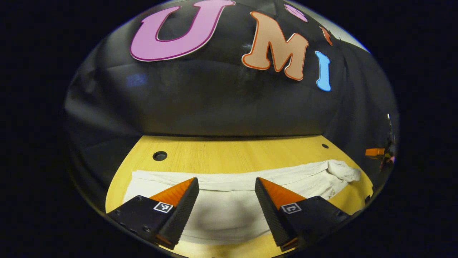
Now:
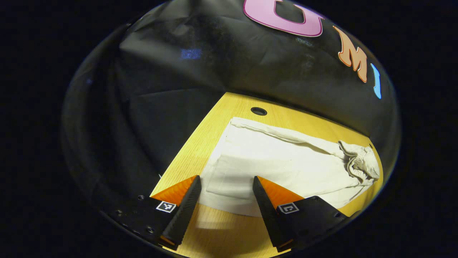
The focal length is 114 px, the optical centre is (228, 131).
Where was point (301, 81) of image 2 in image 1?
[197, 110]
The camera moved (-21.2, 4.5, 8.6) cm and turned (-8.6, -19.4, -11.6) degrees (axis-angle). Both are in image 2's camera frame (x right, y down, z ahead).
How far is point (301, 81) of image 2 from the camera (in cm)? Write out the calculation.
In image 1: (197, 110)
Lens distortion: too large to triangulate
Depth by eye ≈ 31.6 cm
